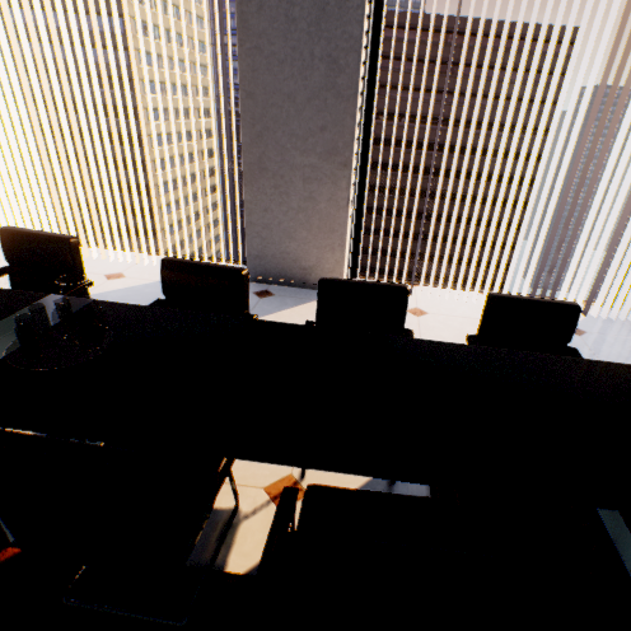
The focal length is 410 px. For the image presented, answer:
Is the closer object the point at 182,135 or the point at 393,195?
the point at 393,195

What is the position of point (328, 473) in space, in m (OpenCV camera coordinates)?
(0.08, 0.83, 2.08)

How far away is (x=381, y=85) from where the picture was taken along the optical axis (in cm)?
5271

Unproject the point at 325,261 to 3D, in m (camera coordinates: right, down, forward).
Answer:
(0.11, -0.53, 4.07)

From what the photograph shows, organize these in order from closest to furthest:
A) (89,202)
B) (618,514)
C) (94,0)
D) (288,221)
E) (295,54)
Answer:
(618,514)
(295,54)
(288,221)
(94,0)
(89,202)

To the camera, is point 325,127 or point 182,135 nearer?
point 325,127

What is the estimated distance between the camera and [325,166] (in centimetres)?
368

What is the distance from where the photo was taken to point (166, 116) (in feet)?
222

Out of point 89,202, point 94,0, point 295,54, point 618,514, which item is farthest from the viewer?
point 89,202

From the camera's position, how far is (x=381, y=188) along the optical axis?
190 feet

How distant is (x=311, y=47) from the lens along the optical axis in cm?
332

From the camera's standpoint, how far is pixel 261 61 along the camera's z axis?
343 cm

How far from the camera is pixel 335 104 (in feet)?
11.4

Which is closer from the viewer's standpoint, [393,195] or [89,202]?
[393,195]

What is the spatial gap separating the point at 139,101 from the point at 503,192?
52215mm

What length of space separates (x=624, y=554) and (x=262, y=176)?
3.68 m

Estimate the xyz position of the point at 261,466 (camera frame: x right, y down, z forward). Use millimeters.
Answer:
(-274, 790, 2118)

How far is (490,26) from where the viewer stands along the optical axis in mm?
47946

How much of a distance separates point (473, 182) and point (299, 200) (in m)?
58.6

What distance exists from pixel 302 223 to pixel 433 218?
58.7m

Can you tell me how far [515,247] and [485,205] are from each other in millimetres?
7918

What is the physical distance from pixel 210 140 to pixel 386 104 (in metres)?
43.0

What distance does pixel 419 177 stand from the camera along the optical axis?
2222 inches
